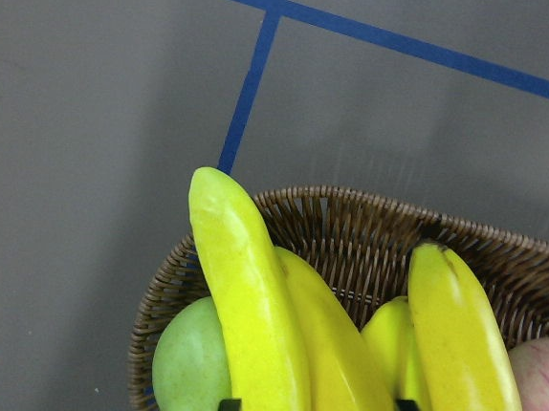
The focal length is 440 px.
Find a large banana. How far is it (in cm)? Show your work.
Location: (464, 356)
Endpoints: (416, 339), (495, 320)
Span in pixels = sqrt((495 - 416)**2 + (339 - 320)**2) = 81 px
True span ~ 3.6 cm
Depth = focal length * true span / span in pixels = 440 * 3.6 / 81 = 19.6 cm
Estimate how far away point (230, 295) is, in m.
0.186
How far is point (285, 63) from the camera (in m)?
0.285
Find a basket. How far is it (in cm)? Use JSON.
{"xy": [358, 236], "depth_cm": 26.8}
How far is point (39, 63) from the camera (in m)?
0.306
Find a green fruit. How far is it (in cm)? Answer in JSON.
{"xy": [192, 381], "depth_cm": 22.7}
